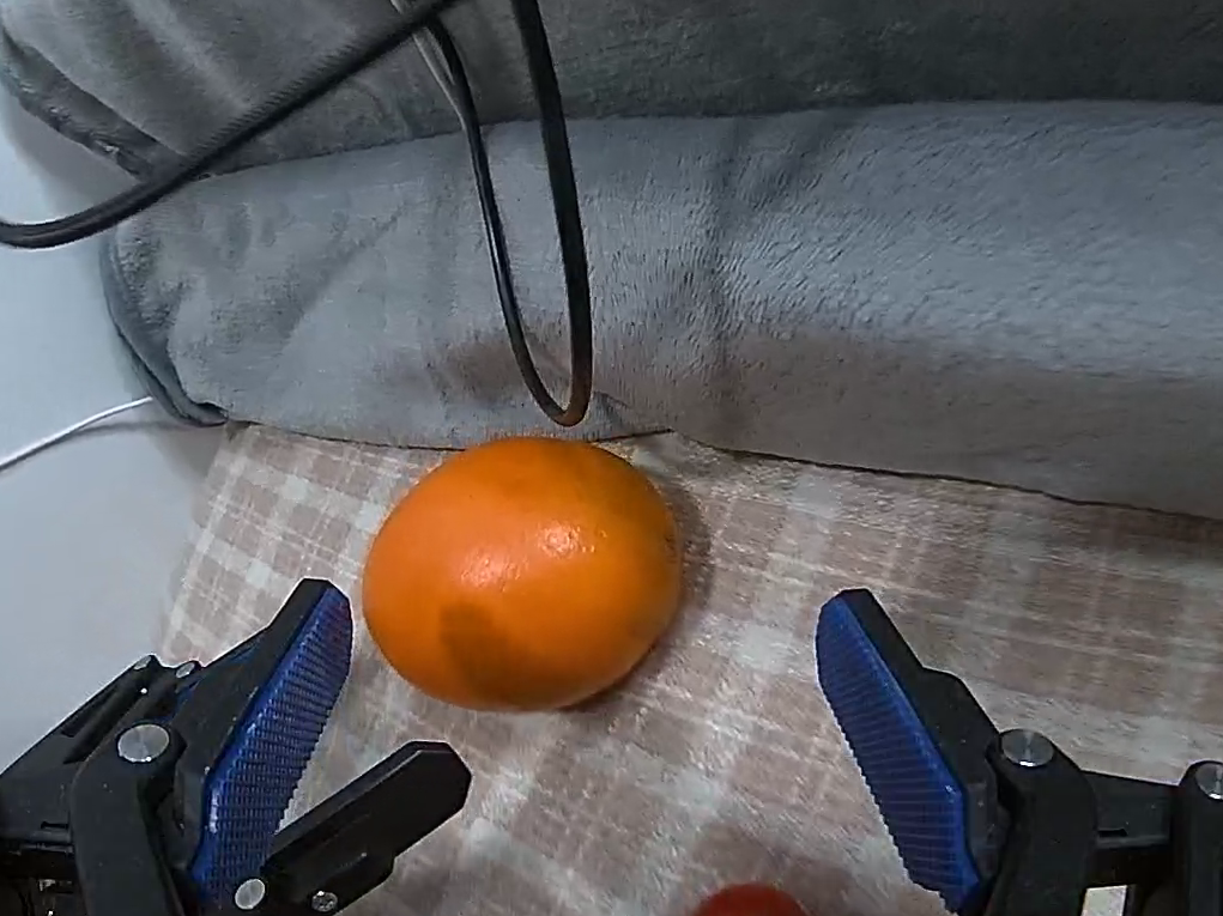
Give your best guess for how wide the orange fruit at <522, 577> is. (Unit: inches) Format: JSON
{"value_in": 2.9}

